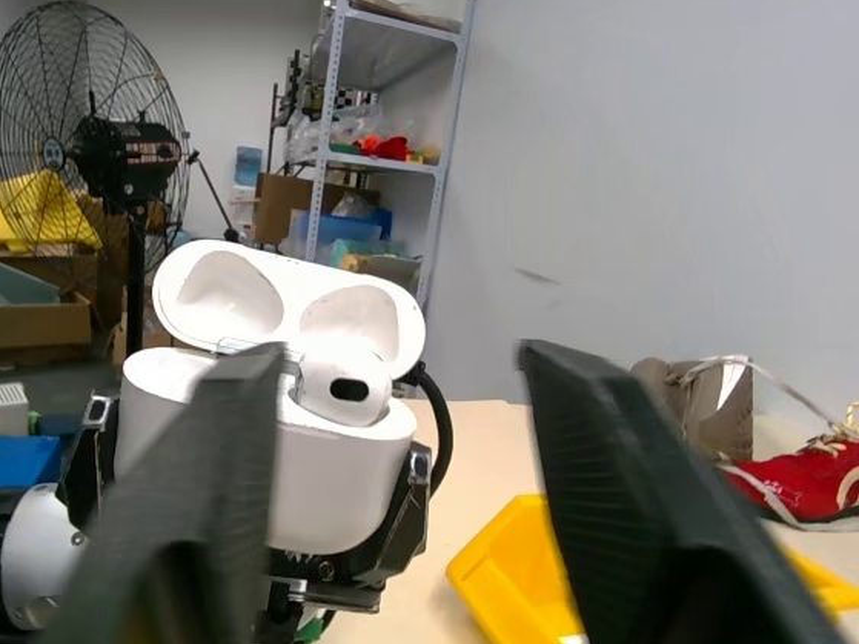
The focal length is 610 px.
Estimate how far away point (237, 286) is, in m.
0.160
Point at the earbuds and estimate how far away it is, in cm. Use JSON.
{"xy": [341, 392], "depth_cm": 14.9}
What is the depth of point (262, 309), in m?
0.161
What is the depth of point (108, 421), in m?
0.161
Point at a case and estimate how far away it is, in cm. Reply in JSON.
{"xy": [343, 483], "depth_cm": 15.0}
